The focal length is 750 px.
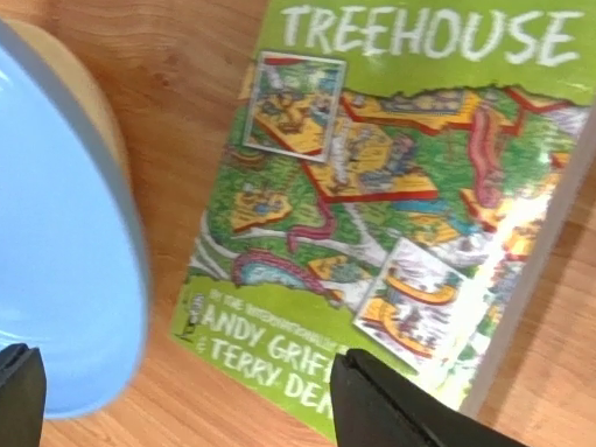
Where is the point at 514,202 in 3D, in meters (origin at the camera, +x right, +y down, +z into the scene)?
(0.069, -0.006, 0.256)

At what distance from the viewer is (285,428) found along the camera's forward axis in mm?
333

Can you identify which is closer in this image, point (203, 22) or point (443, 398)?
point (443, 398)

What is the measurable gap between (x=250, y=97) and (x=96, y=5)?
12.9 cm

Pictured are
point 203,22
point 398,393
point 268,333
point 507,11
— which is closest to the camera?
point 398,393

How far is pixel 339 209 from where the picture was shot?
0.291m

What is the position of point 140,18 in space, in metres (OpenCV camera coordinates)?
(-0.079, -0.101, 0.371)

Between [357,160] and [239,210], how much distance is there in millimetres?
56

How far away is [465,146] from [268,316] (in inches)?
4.02

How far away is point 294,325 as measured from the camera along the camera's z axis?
0.301 m

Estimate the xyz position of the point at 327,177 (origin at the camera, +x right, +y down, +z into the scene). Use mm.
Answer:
(10, -17, 293)

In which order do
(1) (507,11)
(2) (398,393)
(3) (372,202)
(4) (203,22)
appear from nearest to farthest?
(2) (398,393)
(1) (507,11)
(3) (372,202)
(4) (203,22)

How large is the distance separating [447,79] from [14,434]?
0.196m

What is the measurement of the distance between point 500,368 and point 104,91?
0.234 m

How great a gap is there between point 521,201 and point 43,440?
0.302 meters

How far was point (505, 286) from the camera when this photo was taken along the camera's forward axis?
258mm

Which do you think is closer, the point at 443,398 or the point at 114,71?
the point at 443,398

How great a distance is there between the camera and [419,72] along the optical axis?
273mm

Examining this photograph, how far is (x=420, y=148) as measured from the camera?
0.897ft

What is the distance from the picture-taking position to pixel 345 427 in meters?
0.133

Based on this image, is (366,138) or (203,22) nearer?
(366,138)

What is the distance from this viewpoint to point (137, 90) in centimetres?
37.3

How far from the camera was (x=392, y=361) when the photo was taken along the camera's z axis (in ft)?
0.917
